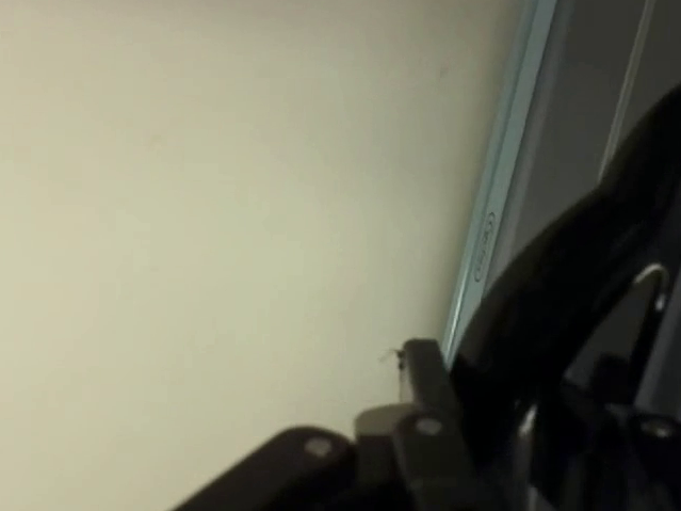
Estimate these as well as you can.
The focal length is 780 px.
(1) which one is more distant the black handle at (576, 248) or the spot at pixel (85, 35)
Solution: spot at pixel (85, 35)
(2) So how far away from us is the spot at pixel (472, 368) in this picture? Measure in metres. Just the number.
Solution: 0.142
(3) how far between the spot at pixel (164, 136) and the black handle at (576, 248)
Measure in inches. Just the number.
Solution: 8.2
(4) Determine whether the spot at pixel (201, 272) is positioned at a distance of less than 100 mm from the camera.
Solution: No
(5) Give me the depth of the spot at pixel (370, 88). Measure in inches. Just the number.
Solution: 12.3
